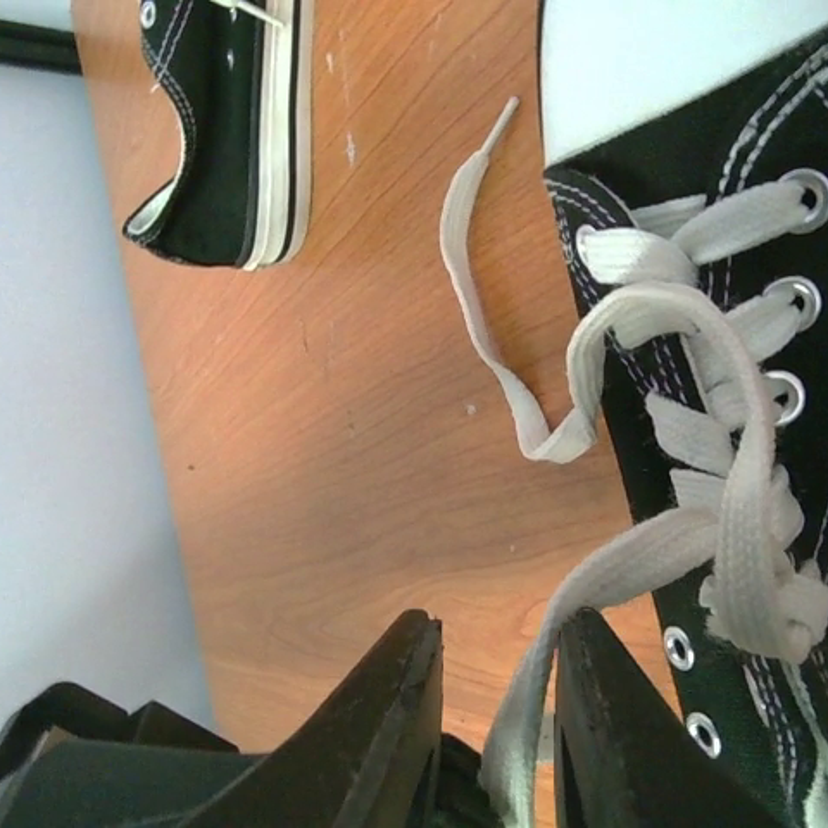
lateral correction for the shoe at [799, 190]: Right
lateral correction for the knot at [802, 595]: Right
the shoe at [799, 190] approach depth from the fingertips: 3.8 centimetres
